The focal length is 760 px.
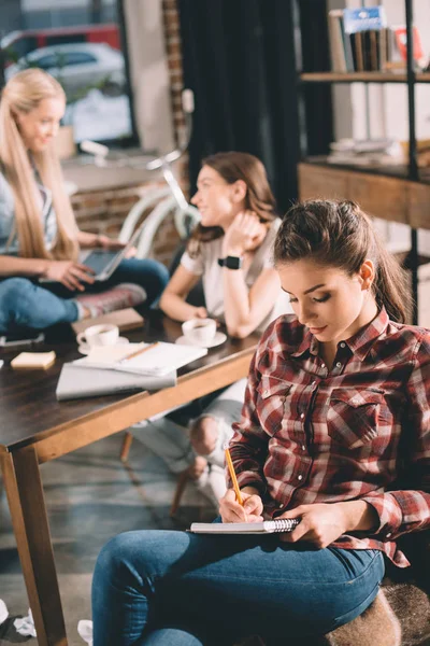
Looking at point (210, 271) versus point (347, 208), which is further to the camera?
point (210, 271)

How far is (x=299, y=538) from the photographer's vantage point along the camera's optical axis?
3.98 feet

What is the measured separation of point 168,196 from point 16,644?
2.79 m

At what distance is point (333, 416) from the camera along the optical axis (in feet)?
4.31

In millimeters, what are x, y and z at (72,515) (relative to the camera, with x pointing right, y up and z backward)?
(-459, -618, -2436)

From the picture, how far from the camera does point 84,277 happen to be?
7.72ft

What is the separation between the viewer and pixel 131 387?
1.67 metres

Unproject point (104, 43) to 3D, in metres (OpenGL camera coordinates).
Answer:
(-0.62, 1.58, -4.28)

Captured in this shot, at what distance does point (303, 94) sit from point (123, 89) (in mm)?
1164

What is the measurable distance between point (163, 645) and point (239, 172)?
4.40 ft

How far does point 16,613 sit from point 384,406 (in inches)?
48.6

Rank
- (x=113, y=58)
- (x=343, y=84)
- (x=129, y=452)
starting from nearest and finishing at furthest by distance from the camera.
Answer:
1. (x=129, y=452)
2. (x=343, y=84)
3. (x=113, y=58)

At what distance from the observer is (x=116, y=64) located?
4309 mm

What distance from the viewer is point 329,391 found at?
4.37 ft

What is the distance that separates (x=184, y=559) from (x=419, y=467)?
0.42 metres

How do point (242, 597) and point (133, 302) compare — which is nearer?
point (242, 597)

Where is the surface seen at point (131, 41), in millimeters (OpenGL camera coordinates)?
(-463, 1563, -4207)

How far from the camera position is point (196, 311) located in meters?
2.11

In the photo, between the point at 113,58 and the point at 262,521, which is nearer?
the point at 262,521

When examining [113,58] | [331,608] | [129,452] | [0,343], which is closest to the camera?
[331,608]

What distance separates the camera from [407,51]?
8.36ft

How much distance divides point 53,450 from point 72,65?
325 cm

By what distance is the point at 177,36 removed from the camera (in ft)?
13.8
